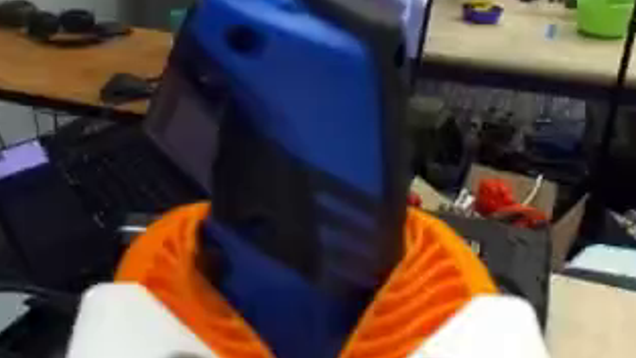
- What's the distance to the spot at (460,35) from the camera position? Measure in metres. A rough figure will do. Number only.
= 2.3
- Is the spot at (35,31) less than 0.88 m out from the lens?
= no
- Does the gap between the lens and the spot at (590,84) exceed 3 m?
= no
- Tell me the distance from the camera to the spot at (446,37). Measure in metres. A rough figure will do. Number only.
= 2.3
- Please determine whether the spot at (608,90) is closer to the camera than the spot at (135,182).
= no
- Work out how far the spot at (53,53) is from the camera's viewpoint. Measure in metres. A rough figure will do. Number only.
= 1.9
